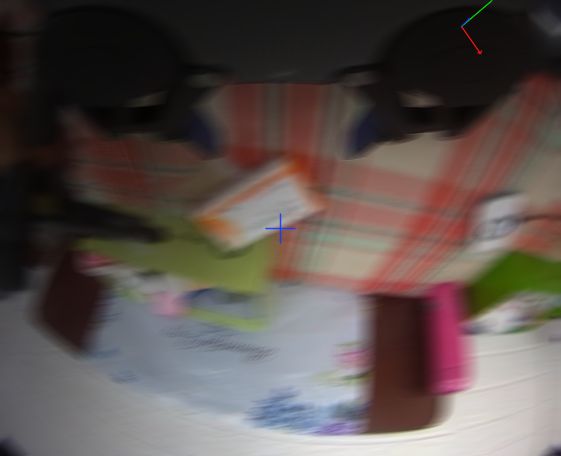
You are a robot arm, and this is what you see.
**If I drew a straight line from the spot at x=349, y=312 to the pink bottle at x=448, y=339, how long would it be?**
7.2 inches

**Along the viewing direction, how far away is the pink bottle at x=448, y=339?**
12.9 inches

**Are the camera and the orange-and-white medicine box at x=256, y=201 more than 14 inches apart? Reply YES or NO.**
NO

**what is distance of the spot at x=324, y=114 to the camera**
8.1 inches

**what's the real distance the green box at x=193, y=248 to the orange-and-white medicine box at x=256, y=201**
4.5 inches

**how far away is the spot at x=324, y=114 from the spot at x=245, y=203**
4.4 inches

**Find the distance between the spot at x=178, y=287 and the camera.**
14.2 inches

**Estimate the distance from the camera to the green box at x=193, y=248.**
12.0 inches

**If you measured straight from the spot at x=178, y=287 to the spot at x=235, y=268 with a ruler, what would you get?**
5.2 inches

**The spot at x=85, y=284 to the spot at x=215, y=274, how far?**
14.4 inches

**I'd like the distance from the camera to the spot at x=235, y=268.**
11.5 inches

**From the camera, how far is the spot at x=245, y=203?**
9.8 inches

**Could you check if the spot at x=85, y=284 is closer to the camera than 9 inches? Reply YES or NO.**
NO

